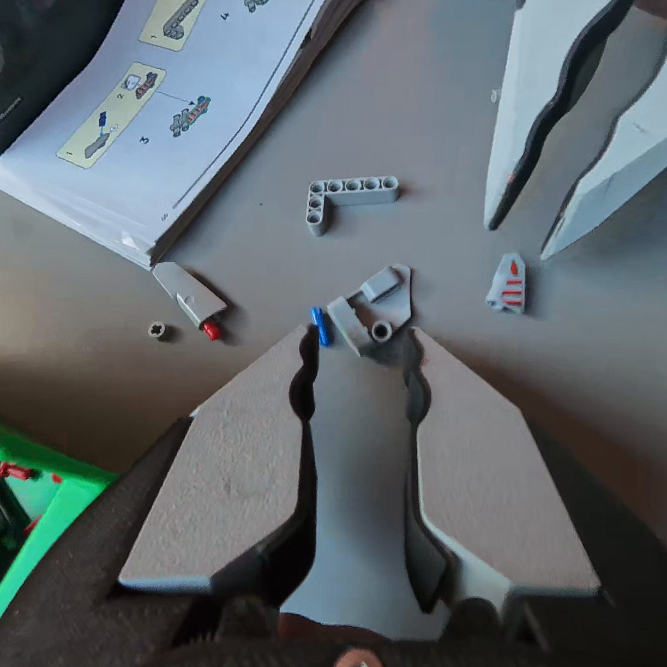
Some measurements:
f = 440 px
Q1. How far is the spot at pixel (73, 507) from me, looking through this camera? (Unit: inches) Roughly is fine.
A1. about 5 inches

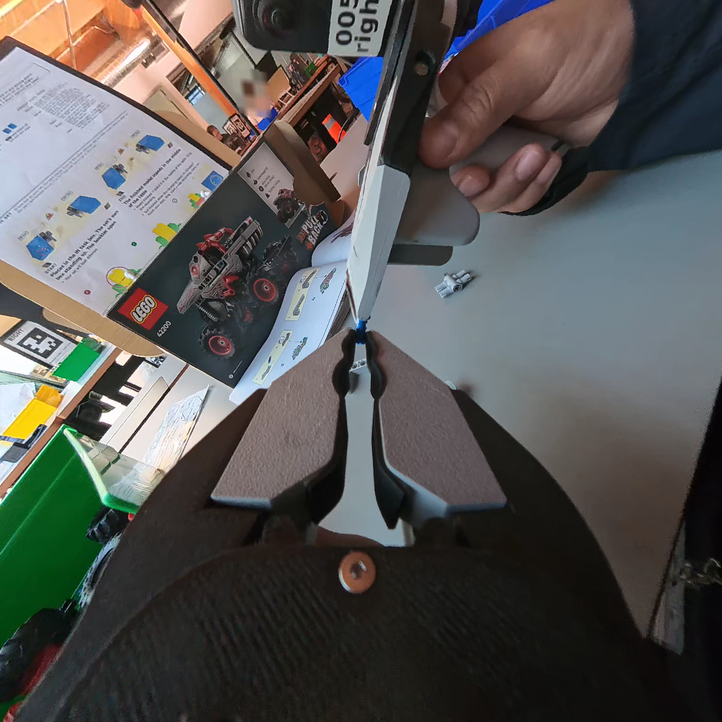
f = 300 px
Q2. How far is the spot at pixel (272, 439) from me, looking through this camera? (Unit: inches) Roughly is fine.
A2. about 3 inches

